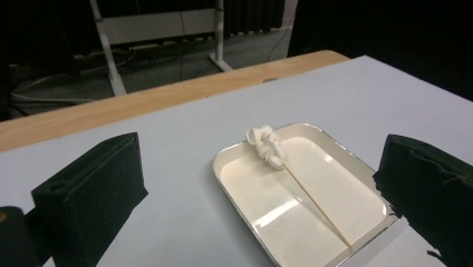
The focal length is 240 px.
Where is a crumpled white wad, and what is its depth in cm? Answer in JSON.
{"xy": [266, 146], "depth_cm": 26.0}
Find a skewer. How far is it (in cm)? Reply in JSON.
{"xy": [312, 199], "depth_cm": 23.8}
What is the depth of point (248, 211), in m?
0.228
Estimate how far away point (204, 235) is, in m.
0.210
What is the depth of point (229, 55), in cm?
195.5
